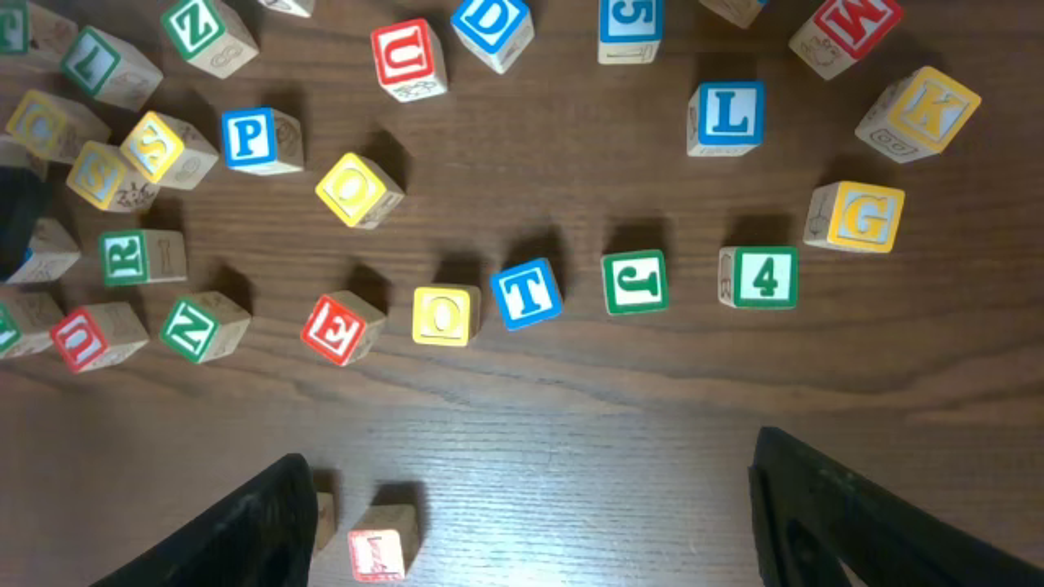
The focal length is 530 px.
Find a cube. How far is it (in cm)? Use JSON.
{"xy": [756, 268], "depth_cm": 25.8}
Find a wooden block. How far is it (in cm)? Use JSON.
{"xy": [100, 335], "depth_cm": 30.5}
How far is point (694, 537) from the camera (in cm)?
30.0
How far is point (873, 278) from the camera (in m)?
0.280
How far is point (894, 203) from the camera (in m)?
0.247
